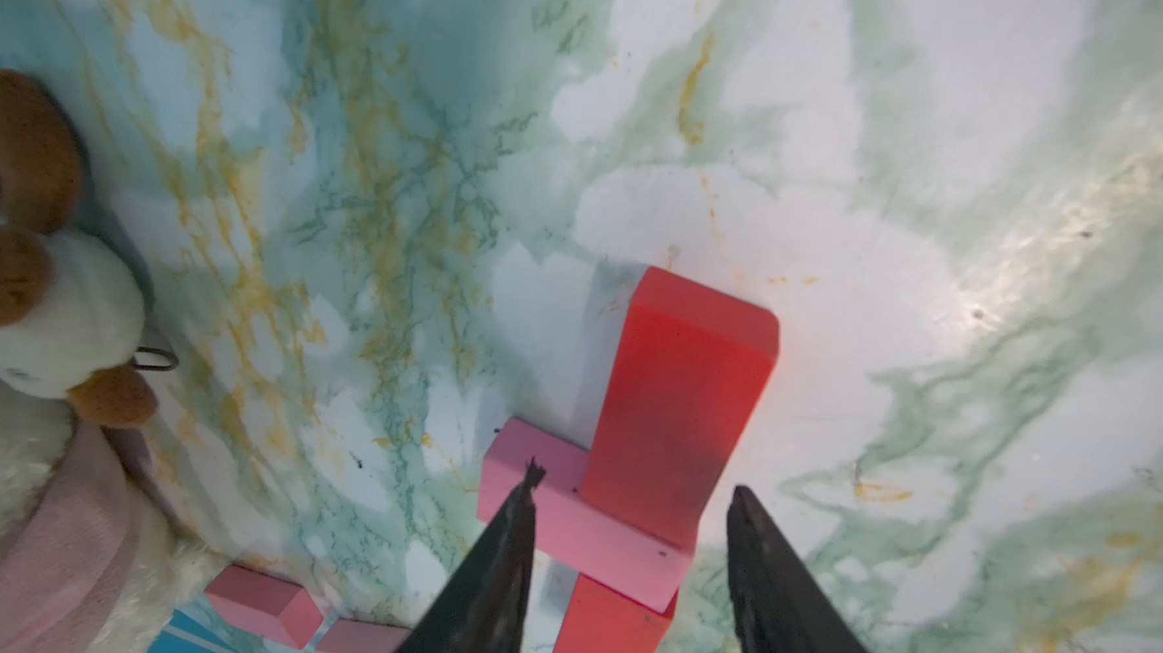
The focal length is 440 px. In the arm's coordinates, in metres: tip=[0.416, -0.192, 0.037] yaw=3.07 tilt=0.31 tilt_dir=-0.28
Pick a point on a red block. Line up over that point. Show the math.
Red block: pixel (612, 631)
Going straight down, the gripper lands at: (633, 479)
Offset right in the picture ≈ -0.007 m
Offset up in the picture ≈ -0.064 m
Picture right, in the arm's axes = (cos(yaw), sin(yaw)) = (cos(3.07), sin(3.07)) = (-0.997, 0.072)
Picture up, in the arm's axes = (-sin(yaw), cos(yaw)) = (-0.072, -0.997)
Move = offset right * picture right + offset up * picture up = -0.007 * (-0.997, 0.072) + (-0.064) * (-0.072, -0.997) = (0.012, 0.063) m
Goal = tip + move = (0.416, -0.192) + (0.012, 0.063) = (0.428, -0.129) m
Length of the move = sqrt(0.012^2 + 0.063^2) = 0.064 m
Lined up before the move (within 0.02 m)? 0.064 >= 0.02, so no
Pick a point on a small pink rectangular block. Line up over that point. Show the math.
Small pink rectangular block: pixel (356, 648)
Going straight down, the gripper lands at: (633, 479)
Offset right in the picture ≈ -0.144 m
Offset up in the picture ≈ -0.162 m
Picture right, in the arm's axes = (cos(yaw), sin(yaw)) = (cos(3.07), sin(3.07)) = (-0.997, 0.072)
Picture up, in the arm's axes = (-sin(yaw), cos(yaw)) = (-0.072, -0.997)
Move = offset right * picture right + offset up * picture up = -0.144 * (-0.997, 0.072) + (-0.162) * (-0.072, -0.997) = (0.155, 0.151) m
Goal = tip + move = (0.416, -0.192) + (0.155, 0.151) = (0.571, -0.041) m
Length of the move = sqrt(0.155^2 + 0.151^2) = 0.216 m
Lined up before the move (within 0.02 m)? 0.216 >= 0.02, so no
